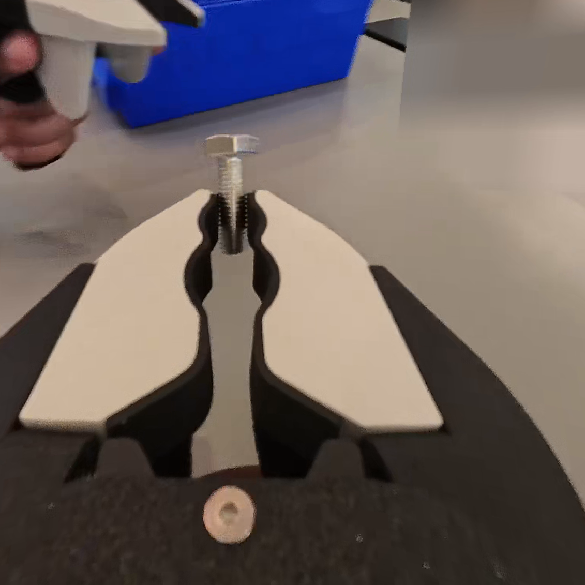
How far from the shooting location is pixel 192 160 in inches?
13.42

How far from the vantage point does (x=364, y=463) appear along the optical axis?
0.069 metres

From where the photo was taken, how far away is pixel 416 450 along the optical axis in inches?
2.65

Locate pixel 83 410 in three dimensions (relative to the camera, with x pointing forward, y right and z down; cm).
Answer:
(6.4, -3.3, 1.8)

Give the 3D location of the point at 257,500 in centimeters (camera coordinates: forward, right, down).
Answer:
(5.5, -0.5, 2.5)

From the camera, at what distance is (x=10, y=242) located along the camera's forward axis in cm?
26.0

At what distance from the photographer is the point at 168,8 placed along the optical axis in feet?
0.589

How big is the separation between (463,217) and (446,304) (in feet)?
0.294

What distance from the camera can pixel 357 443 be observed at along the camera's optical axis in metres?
0.068

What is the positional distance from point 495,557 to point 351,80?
50.1 centimetres

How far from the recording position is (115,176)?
317 millimetres

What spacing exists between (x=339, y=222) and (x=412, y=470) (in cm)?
25.3

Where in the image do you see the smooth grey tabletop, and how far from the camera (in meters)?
[491,321], 0.261 meters

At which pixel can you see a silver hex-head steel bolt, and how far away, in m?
[230,186], 0.124 m

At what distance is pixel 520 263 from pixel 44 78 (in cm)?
30.2

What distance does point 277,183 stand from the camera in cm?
32.9

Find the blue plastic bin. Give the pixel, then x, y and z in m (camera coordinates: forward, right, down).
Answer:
(254, 47), at (0.369, -0.036, -0.238)
